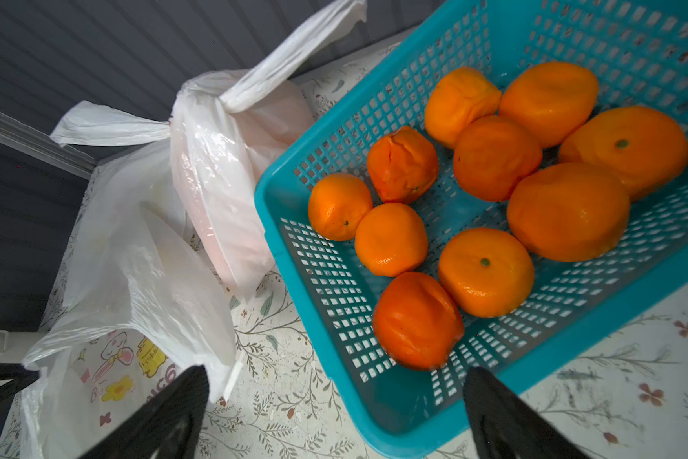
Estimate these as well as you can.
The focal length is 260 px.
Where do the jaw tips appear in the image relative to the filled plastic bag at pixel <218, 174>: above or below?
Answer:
Below.
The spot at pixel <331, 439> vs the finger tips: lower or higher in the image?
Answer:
Lower.
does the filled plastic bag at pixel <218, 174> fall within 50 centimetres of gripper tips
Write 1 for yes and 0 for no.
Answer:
1
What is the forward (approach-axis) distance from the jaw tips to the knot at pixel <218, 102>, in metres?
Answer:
~0.220 metres.
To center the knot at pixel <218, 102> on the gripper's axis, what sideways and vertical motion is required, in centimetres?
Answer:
Left 11.9 centimetres and up 7.8 centimetres.
